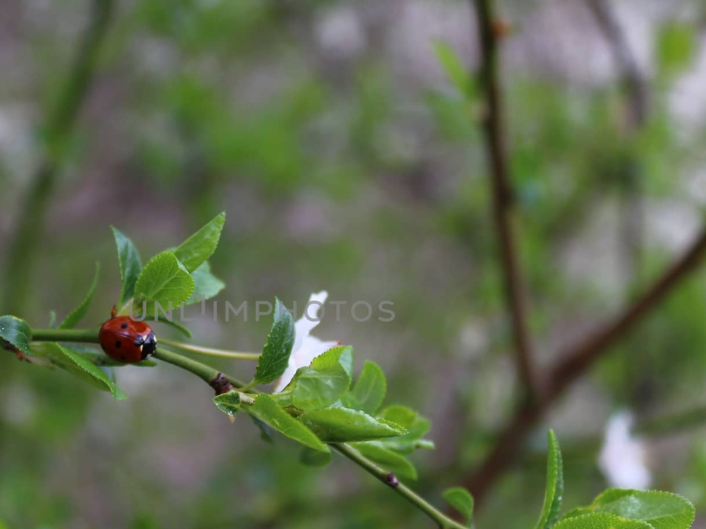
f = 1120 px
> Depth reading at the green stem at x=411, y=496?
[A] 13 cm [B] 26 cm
[A] 13 cm
